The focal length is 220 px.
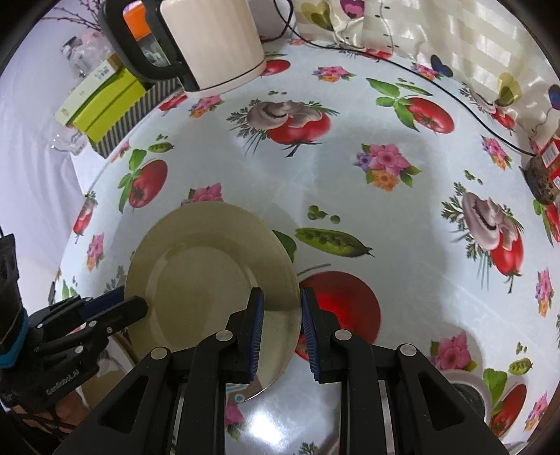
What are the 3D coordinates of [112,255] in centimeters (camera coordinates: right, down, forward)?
(-19.8, 2.1, 19.8)

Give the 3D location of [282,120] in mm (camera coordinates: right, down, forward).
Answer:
(3, -124, 205)

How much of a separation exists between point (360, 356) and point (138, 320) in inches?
6.37

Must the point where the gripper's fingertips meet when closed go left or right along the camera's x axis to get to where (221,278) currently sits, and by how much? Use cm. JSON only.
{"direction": "left", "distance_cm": 4.1}

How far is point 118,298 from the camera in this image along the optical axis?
14.6 cm

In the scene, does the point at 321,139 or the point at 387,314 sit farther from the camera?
the point at 321,139

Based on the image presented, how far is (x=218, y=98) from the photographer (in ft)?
0.81

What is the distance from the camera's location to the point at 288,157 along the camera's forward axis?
7.31 inches

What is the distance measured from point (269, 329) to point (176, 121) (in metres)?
0.29

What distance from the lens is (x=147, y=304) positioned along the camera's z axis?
0.14m

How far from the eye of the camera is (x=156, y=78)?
18.1 cm

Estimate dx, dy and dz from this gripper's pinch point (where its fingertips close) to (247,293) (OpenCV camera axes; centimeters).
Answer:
(-2.2, 0.0, 0.7)

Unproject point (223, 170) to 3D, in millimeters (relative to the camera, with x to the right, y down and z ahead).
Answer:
(-54, -65, 196)

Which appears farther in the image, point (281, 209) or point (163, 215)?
point (163, 215)

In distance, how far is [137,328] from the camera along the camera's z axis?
136 mm

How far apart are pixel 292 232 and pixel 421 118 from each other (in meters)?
0.20

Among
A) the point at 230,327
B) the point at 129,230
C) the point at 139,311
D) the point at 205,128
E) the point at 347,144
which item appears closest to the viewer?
the point at 230,327

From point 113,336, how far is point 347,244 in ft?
0.75

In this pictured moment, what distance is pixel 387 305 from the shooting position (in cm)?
13.0

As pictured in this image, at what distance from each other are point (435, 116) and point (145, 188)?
0.36 meters

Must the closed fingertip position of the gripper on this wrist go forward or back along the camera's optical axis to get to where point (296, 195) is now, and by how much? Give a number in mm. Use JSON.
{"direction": "forward", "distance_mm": 42}

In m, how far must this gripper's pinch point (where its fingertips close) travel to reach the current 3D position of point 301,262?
0.03

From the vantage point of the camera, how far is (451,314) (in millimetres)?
115

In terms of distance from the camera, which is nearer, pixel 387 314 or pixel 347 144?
pixel 387 314

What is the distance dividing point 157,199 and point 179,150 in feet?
0.22

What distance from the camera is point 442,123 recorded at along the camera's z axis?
170 mm

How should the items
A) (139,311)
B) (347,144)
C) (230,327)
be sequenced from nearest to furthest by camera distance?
(230,327) < (139,311) < (347,144)
